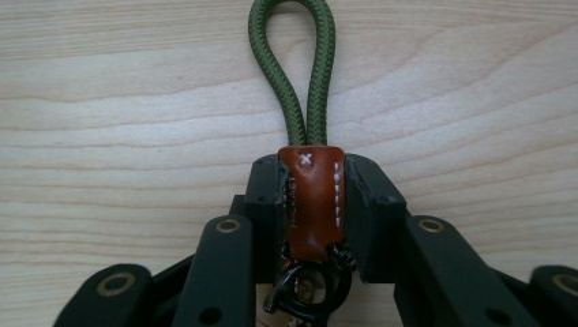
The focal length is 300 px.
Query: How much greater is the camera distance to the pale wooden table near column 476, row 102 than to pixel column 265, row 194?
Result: 37 millimetres
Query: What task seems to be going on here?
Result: The gripper seems to be picking up or putting down a corded strap.
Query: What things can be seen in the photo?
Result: A green cord loop, a brown stitched leather sleeve, a black ring, black gripper fingers and a pale wooden surface.
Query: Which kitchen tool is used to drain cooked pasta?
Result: A colander
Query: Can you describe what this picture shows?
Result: A black two-fingered gripper is closed around a brown leather piece with a looped green cord, above a pale wood-grain surface.
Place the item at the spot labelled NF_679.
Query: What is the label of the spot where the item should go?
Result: NF_679
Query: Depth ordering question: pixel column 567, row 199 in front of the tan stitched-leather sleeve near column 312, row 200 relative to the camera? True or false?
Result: false
